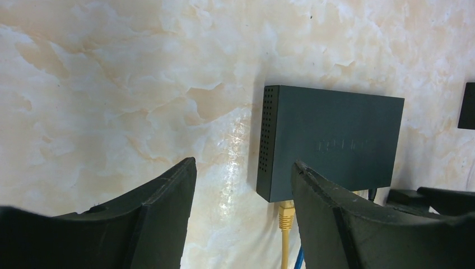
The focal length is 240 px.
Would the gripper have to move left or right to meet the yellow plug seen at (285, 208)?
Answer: right
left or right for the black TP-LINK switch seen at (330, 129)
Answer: right
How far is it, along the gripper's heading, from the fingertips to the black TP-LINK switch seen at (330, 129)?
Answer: 6.5 cm
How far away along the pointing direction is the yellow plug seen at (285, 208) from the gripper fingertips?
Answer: 1.1 cm
